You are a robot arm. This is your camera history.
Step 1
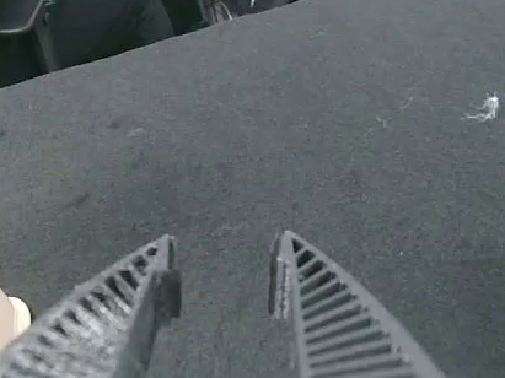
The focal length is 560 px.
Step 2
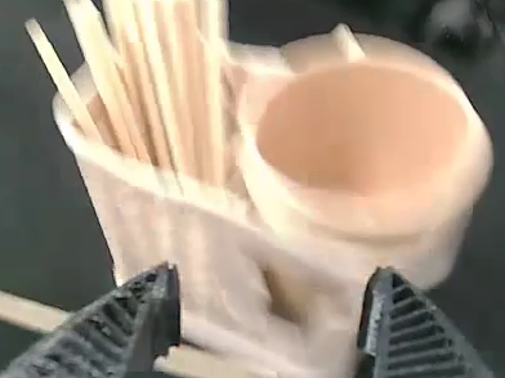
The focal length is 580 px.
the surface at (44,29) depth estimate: 44.6 cm
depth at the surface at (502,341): 33.5 cm
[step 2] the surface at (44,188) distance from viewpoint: 36.7 cm
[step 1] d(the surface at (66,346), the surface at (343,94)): 27.7 cm
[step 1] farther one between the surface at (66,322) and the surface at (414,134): the surface at (414,134)
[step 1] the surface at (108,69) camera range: 40.6 cm
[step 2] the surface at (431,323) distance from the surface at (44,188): 30.9 cm
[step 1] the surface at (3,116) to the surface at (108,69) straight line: 8.4 cm
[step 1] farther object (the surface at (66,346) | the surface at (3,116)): the surface at (3,116)
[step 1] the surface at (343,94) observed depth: 34.4 cm
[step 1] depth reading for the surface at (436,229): 27.3 cm
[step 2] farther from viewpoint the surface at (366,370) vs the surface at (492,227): the surface at (492,227)
